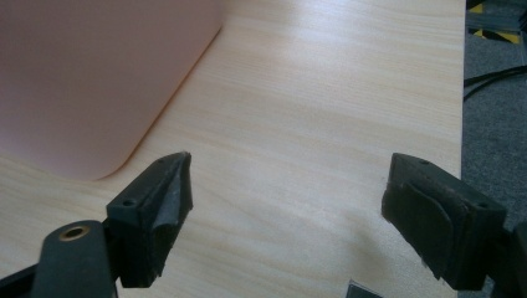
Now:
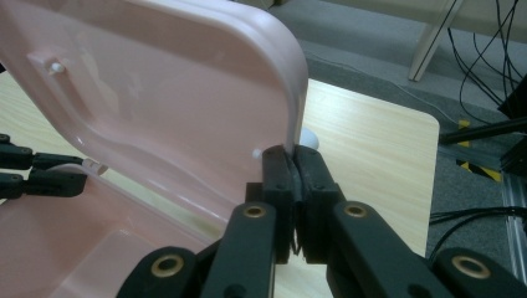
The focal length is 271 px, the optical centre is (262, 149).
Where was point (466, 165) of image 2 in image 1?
[480, 33]
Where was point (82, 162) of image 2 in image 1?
moved
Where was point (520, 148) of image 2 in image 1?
out of view
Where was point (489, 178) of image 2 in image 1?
[506, 41]
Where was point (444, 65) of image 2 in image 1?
out of view
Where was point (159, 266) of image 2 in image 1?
on the gripper
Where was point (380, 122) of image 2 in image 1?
out of view
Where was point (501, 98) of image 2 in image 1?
out of view
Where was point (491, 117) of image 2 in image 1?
out of view
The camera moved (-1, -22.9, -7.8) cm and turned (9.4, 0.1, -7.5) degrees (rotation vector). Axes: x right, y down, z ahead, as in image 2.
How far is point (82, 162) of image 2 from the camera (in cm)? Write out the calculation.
Match in image 1: it moved, so can't triangulate
Depth ≈ 24.8 cm
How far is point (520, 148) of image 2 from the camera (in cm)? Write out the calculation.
Match in image 1: out of view, so can't triangulate
Depth ≈ 108.6 cm
